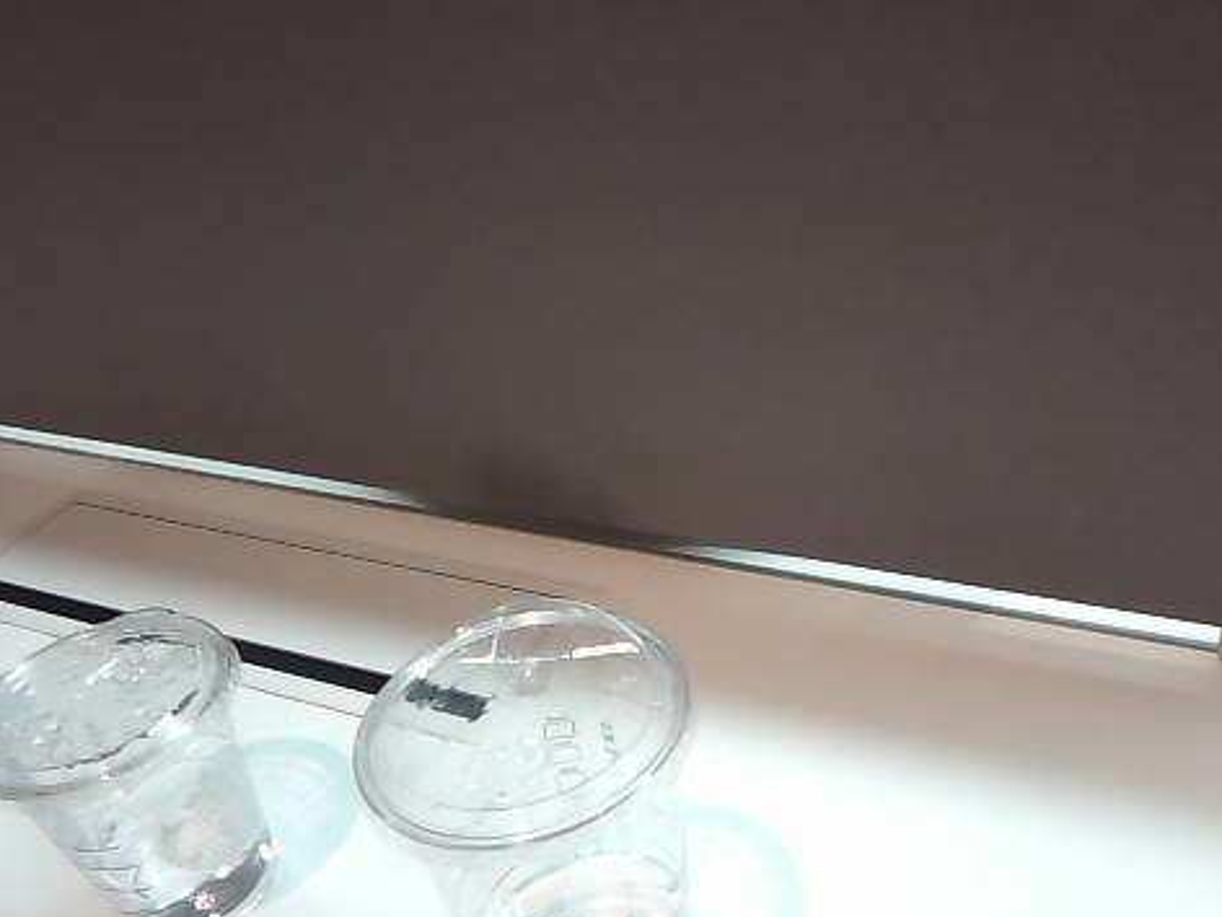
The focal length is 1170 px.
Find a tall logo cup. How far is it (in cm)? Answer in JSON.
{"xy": [537, 827], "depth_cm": 30.2}
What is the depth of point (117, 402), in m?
0.749
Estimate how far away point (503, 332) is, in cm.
56.9
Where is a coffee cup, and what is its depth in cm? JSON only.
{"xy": [125, 799], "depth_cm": 41.1}
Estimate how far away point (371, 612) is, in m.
0.633
